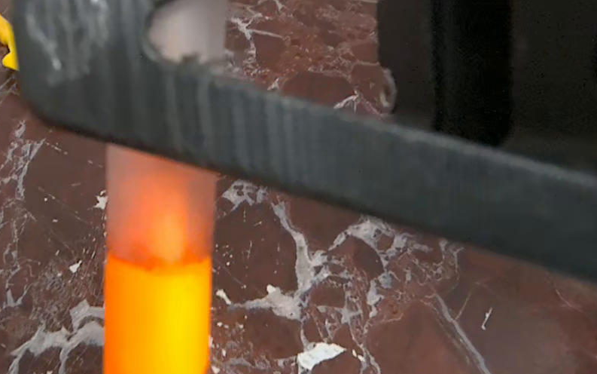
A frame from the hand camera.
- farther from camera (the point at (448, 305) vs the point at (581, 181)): The point at (448, 305)
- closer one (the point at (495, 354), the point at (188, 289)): The point at (188, 289)
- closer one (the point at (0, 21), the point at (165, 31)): The point at (165, 31)
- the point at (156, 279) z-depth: 6.5 centimeters
